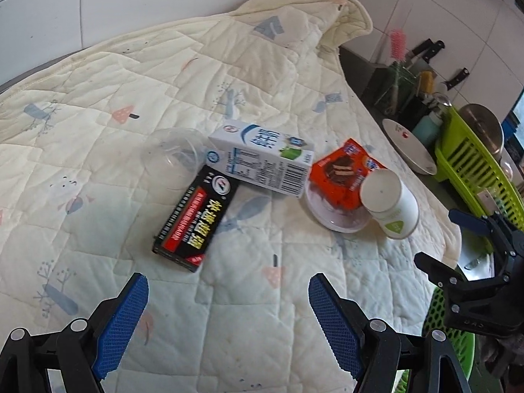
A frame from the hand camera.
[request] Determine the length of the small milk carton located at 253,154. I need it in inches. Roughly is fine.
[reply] Looks like 4 inches.
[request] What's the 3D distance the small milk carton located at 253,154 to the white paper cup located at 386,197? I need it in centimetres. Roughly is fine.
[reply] Roughly 15 centimetres.
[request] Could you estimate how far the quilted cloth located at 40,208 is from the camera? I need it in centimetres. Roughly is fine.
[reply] It's 20 centimetres away.
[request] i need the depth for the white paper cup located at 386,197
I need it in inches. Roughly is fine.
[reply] 8 inches or so.
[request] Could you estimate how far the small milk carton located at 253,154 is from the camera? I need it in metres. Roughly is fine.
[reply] Its depth is about 0.23 metres.
